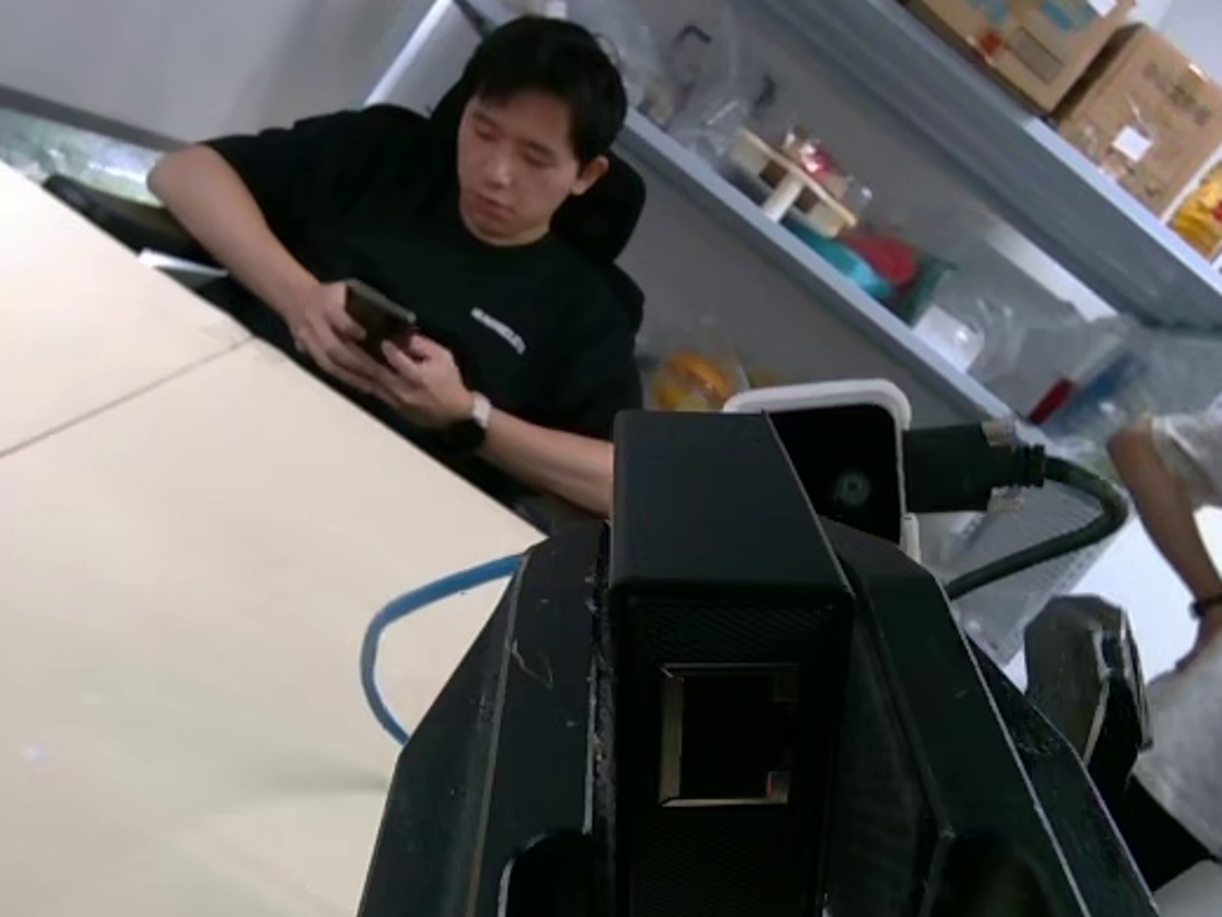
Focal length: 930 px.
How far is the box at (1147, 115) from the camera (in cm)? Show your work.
Real size ≈ 24.0 cm
Edges: (1092, 68), (1203, 163)
Apparent size = √((1203 - 1092)² + (163 - 68)²) = 146 px
Distance from the camera = focal length × real size / apparent size = 930 × 24.0 / 146 = 152.9 cm
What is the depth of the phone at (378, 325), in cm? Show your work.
Real size ≈ 6.3 cm
Edges: (347, 306), (405, 342)
Apparent size = √((405 - 347)² + (342 - 306)²) = 68 px
Distance from the camera = focal length × real size / apparent size = 930 × 6.3 / 68 = 86.2 cm
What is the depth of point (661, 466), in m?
0.093
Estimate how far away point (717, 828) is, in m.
0.078
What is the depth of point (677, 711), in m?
0.075
